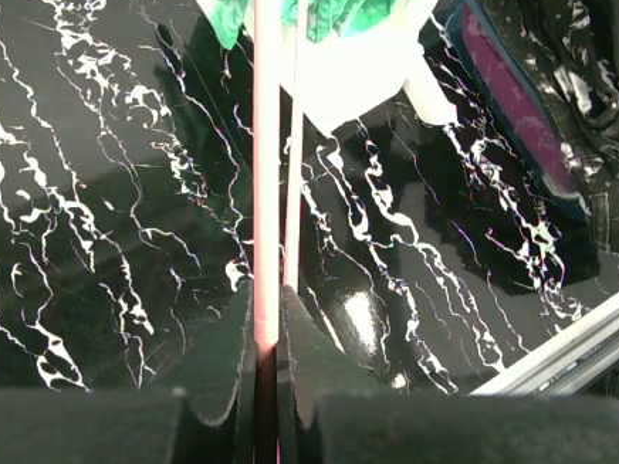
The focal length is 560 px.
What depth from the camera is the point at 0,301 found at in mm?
414

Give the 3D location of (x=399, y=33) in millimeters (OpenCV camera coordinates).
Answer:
(78, -174, 485)

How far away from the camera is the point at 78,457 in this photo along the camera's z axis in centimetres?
3.6

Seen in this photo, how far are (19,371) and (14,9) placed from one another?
1.095ft

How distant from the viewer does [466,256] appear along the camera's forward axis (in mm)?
567

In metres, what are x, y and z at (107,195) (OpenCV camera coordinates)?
(-0.175, -0.032, 0.469)

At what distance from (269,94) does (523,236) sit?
0.553 metres

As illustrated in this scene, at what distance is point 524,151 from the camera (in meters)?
0.628

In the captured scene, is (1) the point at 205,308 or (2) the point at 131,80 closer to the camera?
(1) the point at 205,308

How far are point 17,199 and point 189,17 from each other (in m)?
0.253

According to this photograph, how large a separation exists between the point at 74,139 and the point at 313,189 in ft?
0.730

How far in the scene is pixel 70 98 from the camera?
0.487m

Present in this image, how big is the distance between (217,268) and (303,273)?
0.255ft

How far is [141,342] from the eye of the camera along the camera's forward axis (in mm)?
438

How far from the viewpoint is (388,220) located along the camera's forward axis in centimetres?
55.1

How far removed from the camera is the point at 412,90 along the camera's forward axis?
0.601 m

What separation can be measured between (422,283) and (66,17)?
427mm

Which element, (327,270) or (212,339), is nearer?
(212,339)

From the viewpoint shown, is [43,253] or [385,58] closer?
[43,253]

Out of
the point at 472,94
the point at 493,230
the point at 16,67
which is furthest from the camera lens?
the point at 472,94

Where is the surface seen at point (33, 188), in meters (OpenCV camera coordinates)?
(-0.232, -0.037, 0.450)

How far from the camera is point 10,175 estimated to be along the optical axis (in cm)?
44.8

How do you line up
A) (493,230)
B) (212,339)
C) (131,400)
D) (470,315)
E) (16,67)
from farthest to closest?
(493,230)
(470,315)
(16,67)
(212,339)
(131,400)
